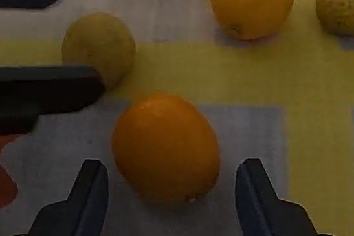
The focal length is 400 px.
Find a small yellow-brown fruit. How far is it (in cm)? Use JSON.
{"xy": [101, 46], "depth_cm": 13.8}
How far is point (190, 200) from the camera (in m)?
0.127
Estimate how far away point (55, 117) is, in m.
0.148
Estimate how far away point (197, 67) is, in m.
0.153
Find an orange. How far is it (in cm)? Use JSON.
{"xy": [166, 146], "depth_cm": 11.0}
